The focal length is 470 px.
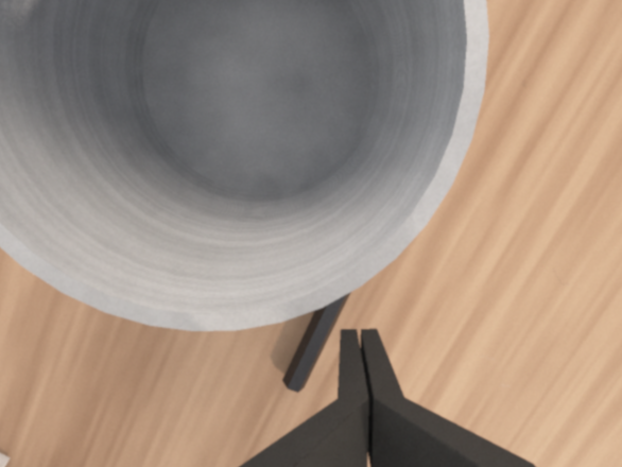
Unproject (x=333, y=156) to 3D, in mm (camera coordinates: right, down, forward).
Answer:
(8, -26, 162)

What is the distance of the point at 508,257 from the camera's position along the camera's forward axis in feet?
0.582

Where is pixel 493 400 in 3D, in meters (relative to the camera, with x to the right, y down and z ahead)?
(0.075, 0.069, 0.196)

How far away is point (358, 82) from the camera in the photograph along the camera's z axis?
0.155 meters

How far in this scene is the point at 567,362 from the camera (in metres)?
0.191

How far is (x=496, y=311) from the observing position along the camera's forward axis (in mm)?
184

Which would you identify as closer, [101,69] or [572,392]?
[101,69]

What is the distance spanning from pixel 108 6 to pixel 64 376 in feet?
0.464

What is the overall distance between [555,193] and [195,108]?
130mm

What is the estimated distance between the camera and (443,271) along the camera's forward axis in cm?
17.9

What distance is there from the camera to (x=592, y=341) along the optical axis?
0.189 meters

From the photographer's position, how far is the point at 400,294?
181 mm

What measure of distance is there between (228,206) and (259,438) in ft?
0.363

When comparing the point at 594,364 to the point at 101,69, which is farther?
the point at 594,364

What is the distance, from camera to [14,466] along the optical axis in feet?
0.661

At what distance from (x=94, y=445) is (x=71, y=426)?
0.041 feet

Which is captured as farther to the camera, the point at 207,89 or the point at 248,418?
the point at 248,418

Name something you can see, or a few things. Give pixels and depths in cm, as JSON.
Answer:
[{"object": "mug", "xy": [221, 133], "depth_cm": 15.9}]
